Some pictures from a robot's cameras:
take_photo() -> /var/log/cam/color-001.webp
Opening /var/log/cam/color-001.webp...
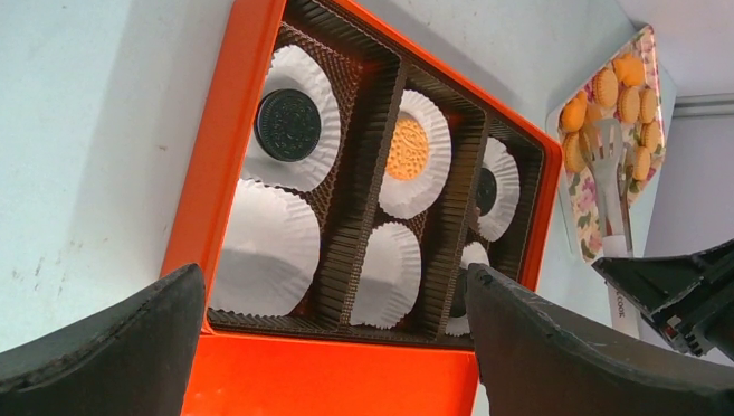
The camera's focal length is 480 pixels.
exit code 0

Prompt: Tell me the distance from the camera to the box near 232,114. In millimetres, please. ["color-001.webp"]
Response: around 250 mm

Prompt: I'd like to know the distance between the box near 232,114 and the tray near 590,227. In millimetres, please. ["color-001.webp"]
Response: around 539 mm

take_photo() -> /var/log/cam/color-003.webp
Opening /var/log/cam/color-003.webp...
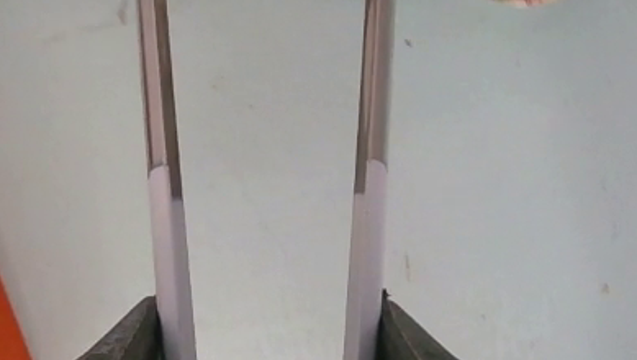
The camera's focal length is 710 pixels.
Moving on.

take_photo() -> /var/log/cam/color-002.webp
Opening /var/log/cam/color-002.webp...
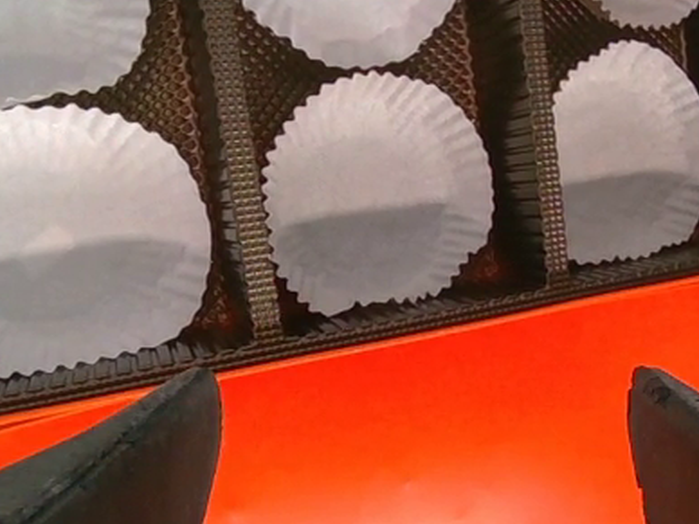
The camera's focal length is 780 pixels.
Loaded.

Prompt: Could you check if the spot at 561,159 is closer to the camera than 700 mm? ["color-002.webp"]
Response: yep

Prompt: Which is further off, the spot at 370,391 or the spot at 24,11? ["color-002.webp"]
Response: the spot at 370,391

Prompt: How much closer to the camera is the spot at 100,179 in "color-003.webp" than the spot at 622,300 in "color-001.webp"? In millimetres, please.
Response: 214 mm

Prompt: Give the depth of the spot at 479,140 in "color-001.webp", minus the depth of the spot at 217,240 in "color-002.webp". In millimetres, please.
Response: 124 mm

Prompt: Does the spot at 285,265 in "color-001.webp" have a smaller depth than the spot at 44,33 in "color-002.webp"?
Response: nope

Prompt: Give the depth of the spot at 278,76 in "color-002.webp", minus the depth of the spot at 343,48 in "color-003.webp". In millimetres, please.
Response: 35 mm

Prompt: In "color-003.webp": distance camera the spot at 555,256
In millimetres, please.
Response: around 248 mm

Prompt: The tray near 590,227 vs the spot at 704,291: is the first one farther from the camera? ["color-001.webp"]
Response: yep

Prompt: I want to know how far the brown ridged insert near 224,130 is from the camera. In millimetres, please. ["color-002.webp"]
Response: around 236 mm

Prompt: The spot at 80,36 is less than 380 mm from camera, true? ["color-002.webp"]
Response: yep

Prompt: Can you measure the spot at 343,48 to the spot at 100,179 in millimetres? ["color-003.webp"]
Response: around 92 mm

